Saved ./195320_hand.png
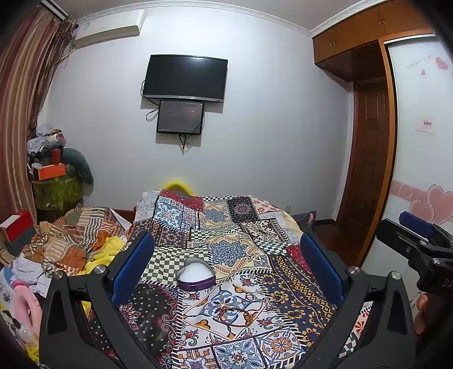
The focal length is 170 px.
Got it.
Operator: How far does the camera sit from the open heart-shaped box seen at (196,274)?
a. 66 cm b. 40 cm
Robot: b
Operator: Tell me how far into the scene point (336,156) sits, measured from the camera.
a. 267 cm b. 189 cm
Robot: b
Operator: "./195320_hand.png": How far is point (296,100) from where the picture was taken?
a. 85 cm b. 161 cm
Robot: b
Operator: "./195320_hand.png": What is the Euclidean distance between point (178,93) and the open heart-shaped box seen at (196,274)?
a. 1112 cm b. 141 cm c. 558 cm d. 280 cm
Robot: b
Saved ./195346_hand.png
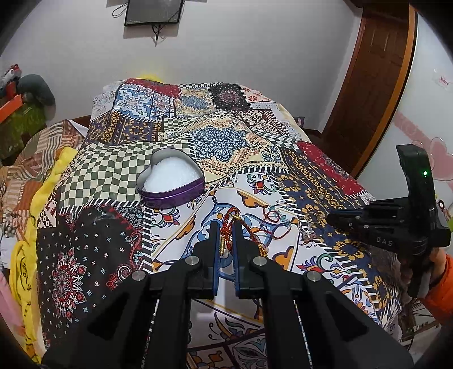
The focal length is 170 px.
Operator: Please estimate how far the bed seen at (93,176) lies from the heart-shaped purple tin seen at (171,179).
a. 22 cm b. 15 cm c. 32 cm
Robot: b
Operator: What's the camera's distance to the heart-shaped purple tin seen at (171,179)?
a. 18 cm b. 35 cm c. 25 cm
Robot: c
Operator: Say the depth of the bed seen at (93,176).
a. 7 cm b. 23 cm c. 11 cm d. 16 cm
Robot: b
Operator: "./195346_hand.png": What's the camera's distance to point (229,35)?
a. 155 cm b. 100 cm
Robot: b
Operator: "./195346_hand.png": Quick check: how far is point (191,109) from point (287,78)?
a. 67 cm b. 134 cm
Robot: b
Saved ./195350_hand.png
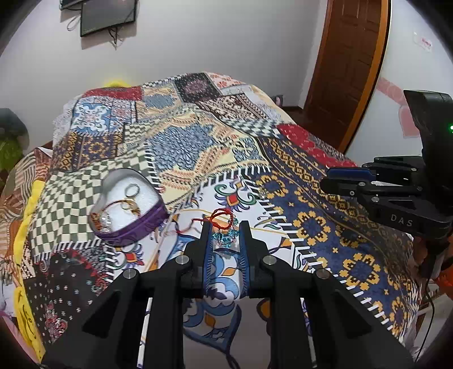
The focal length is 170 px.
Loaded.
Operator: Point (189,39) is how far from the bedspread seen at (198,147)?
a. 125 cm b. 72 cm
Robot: a
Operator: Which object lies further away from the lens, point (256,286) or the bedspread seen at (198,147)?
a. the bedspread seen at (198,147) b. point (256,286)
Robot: a
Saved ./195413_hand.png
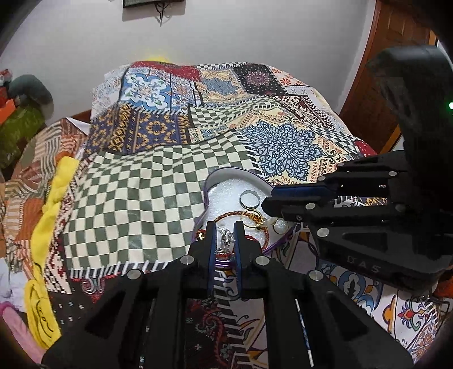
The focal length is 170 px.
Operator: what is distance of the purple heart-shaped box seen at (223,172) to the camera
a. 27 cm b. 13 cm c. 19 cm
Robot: c
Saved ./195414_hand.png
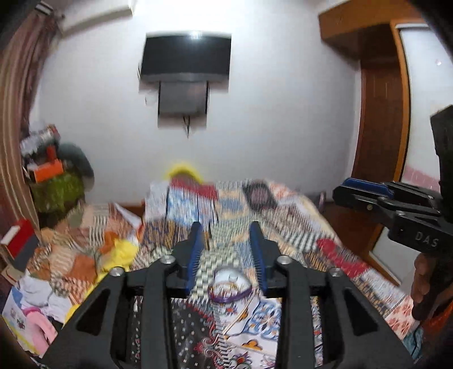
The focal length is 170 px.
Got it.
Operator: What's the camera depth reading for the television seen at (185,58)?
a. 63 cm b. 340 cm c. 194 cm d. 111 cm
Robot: d
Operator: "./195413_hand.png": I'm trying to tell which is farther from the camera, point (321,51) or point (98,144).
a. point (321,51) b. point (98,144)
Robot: a
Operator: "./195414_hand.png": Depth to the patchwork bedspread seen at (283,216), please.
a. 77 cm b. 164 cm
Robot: a
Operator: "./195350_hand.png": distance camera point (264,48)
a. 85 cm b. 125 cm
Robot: b
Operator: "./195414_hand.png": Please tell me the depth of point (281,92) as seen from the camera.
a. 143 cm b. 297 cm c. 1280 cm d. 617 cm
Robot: a
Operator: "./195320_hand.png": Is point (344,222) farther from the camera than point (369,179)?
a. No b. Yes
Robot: b
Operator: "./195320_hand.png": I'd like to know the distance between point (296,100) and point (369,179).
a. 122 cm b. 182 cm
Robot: a
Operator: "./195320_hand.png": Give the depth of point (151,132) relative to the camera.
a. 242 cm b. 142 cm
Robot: b
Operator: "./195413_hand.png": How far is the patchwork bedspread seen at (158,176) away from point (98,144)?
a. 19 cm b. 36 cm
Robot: a
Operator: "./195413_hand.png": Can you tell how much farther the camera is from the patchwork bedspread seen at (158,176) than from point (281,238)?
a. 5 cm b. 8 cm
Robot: a
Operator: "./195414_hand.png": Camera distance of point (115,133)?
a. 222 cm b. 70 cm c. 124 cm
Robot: c
